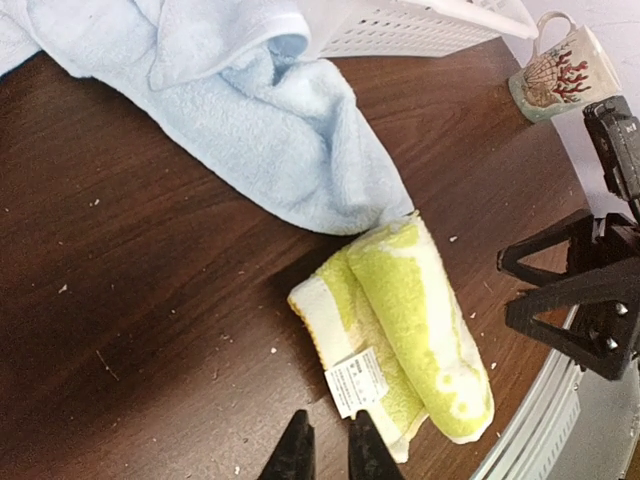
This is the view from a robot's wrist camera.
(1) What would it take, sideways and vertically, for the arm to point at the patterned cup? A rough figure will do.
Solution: Right 28 cm, up 15 cm.
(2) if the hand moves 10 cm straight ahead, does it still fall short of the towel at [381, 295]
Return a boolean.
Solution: False
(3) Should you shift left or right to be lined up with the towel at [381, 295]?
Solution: Right.
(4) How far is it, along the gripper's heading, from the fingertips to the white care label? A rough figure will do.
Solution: 7 cm.
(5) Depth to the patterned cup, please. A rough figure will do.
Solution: 30 cm.
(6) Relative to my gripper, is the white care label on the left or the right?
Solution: Right.
